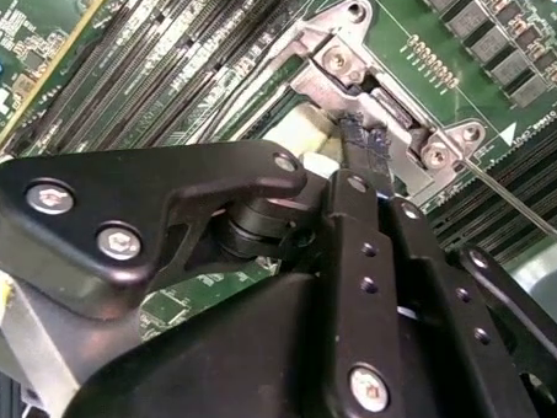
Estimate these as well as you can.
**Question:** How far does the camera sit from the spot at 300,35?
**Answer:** Its depth is about 139 mm.

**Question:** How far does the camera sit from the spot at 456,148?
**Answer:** Its depth is about 156 mm.

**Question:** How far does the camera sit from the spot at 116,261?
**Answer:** Its depth is about 69 mm.

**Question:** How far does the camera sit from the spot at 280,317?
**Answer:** Its depth is about 78 mm.

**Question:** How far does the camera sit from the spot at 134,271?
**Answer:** Its depth is about 70 mm.

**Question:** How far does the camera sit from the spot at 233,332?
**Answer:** Its depth is about 71 mm.

